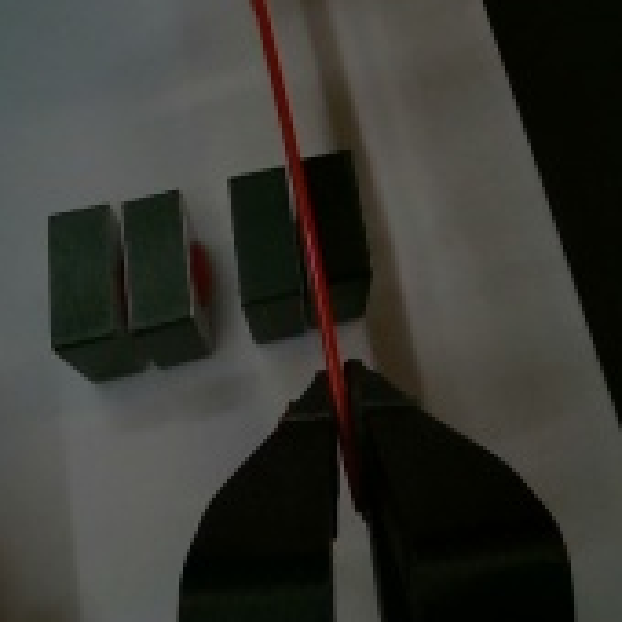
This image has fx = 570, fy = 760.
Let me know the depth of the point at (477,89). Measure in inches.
The depth is 9.7 inches.

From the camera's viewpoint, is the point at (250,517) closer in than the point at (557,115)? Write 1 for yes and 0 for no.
1

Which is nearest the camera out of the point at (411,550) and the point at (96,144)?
Looks like the point at (411,550).

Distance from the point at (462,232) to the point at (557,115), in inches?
They're about 2.5 inches apart.

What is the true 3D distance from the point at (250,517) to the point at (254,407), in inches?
About 5.2 inches.

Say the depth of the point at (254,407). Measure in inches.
Close to 8.4 inches.

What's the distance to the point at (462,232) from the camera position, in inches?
I'd estimate 9.0 inches.

